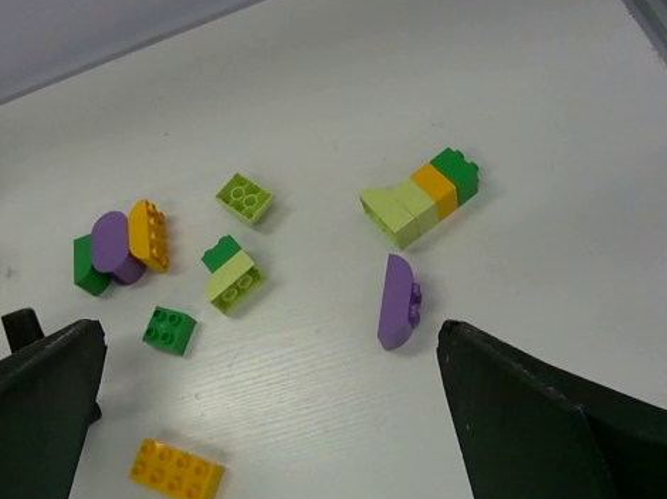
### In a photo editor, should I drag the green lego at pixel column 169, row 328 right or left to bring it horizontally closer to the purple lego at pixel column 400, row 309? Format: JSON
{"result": "right"}

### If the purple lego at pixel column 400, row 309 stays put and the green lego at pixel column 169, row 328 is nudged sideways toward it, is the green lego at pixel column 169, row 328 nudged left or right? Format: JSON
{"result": "right"}

